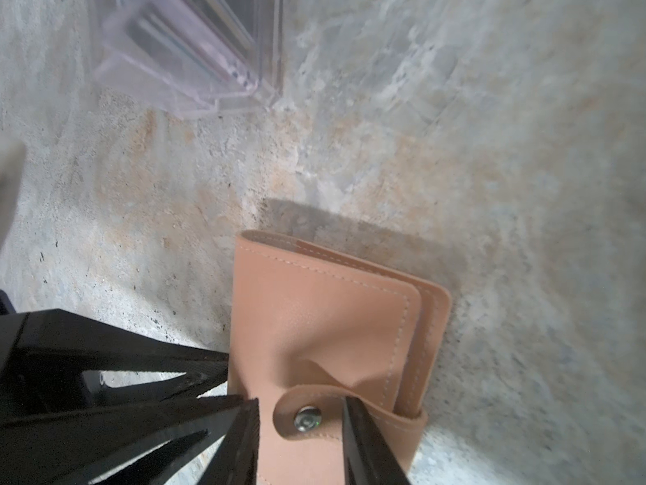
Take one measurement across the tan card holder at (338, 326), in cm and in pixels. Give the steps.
Real span: about 7.8 cm
Edge pixels: (229, 350), (424, 391)
Span in the image = sqrt((424 - 229)^2 + (391 - 350)^2) = 199 px
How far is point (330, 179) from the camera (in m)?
0.104
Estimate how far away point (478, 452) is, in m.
0.090
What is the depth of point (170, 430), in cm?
10.3
